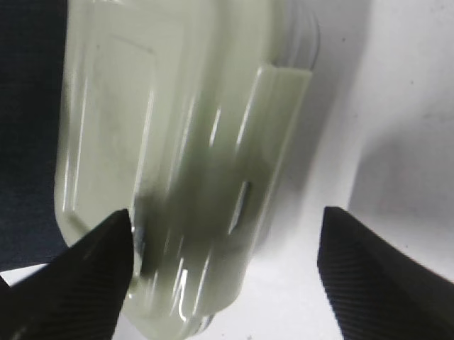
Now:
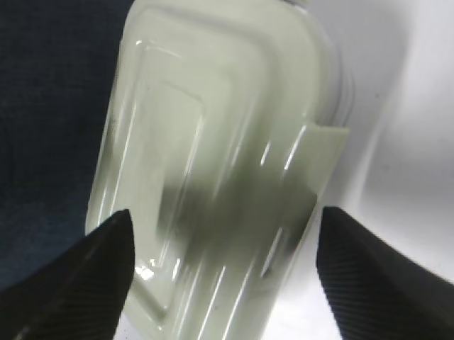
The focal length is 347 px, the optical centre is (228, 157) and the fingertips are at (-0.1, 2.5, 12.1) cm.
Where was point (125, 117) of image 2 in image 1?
[78, 81]
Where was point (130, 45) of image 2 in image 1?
[76, 1]
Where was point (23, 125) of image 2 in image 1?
out of view
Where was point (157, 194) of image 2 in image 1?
[118, 161]
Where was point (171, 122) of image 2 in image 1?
[125, 80]
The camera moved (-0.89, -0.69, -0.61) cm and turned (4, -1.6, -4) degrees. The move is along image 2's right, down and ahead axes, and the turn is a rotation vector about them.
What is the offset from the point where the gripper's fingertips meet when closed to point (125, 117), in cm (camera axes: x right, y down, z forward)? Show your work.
Same point in image 1: (78, 81)
Lens distortion: small
Without the rotation = (78, 81) rotated by (-4, 1.6, 4) degrees = (96, 97)
Parallax in x = 96 - 125 = -29 px
Pixels from centre = 96 - 228 = -132 px
Depth = (focal length · move right - pixels from centre · move ahead) / parallax = (347 · (-0.89) - (-132) · (-0.61)) / (-29) = (-308.83 - 80.52) / (-29) = -389.35 / (-29) = 13.4 cm
Right of the camera = (x - centre x) · depth / focal length = (125 - 228) · 13.4 / 347 = -4.0 cm
Down from the camera = (y - centre y) · depth / focal length = (117 - 157) · 13.4 / 347 = -1.5 cm
From the fingertips = (right, down, depth) - fingertips = (-4.0, -1.5, 13.4) - (-0.1, 2.5, 12.1) = (-3.9, -4.0, 1.3) cm
Between the fingers? no
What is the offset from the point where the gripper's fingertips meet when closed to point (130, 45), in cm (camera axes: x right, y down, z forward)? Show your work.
Same point in image 1: (76, 1)
Lens distortion: small
Without the rotation = (76, 1) rotated by (-4, 1.6, 4) degrees = (102, 21)
Parallax in x = 102 - 130 = -28 px
Pixels from centre = 102 - 228 = -126 px
Depth = (focal length · move right - pixels from centre · move ahead) / parallax = (347 · (-0.89) - (-126) · (-0.61)) / (-28) = (-308.83 - 76.86) / (-28) = -385.69 / (-28) = 13.8 cm
Right of the camera = (x - centre x) · depth / focal length = (130 - 228) · 13.8 / 347 = -3.9 cm
Down from the camera = (y - centre y) · depth / focal length = (45 - 157) · 13.8 / 347 = -4.5 cm
From the fingertips = (right, down, depth) - fingertips = (-3.9, -4.5, 13.8) - (-0.1, 2.5, 12.1) = (-3.8, -7.0, 1.7) cm
Between the fingers? no
